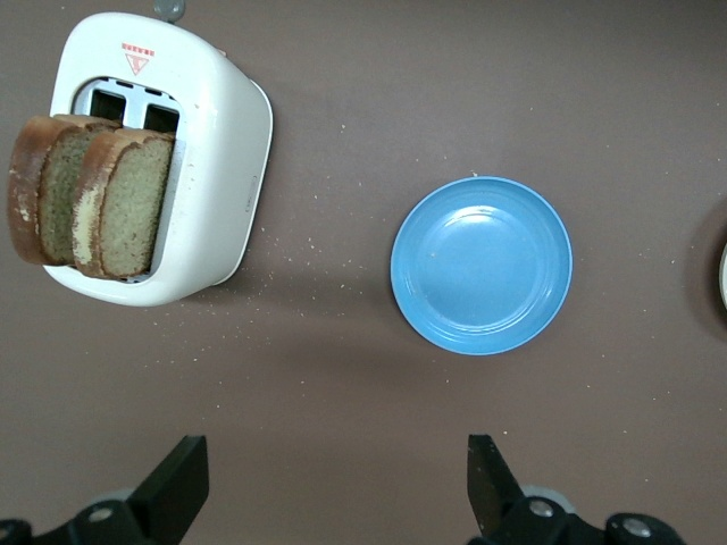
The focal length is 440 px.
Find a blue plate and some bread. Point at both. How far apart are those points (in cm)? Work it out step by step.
Blue plate: at (483, 256), depth ≈ 49.7 cm
Bread: at (51, 144), depth ≈ 26.8 cm
Gap in the image plane ≈ 33.0 cm
Depth gap = 49.7 − 26.8 = 22.9 cm
Total distance = √(gap in the image plane² + depth gap²) = √(33.0² + 22.9²) = 40.2 cm
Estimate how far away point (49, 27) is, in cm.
46.8
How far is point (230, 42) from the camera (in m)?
0.468
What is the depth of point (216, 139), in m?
0.336
